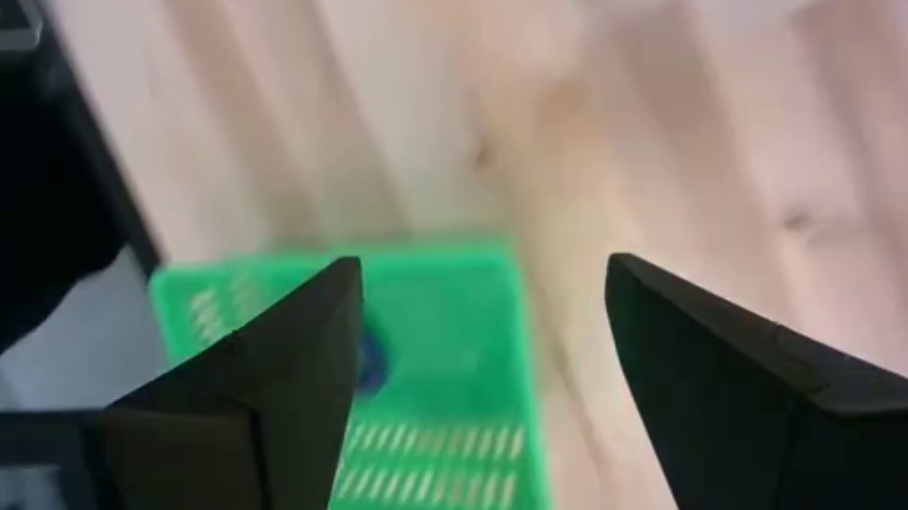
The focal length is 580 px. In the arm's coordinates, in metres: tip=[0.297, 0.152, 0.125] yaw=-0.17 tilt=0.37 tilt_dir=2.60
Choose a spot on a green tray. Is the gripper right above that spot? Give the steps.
Green tray: at (441, 452)
Going straight down, the gripper lands at: (582, 168)
Gap right in the picture ≈ -0.051 m
Gap up in the picture ≈ -0.125 m
Picture right, in the arm's axes = (cos(yaw), sin(yaw)) = (cos(-0.17), sin(-0.17)) = (0.986, -0.169)
Picture up, in the arm's axes = (-sin(yaw), cos(yaw)) = (0.169, 0.986)
Move = gap right · picture right + gap up · picture up = -0.051 · (0.986, -0.169) + (-0.125) · (0.169, 0.986) = (-0.071, -0.115) m
New position = tip + move = (0.297, 0.152) + (-0.071, -0.115) = (0.226, 0.037) m
Length of the move = √((-0.071)² + (-0.115)²) = 0.135 m
Lined up (within 0.02 m)? 0.135 ≥ 0.02, so no
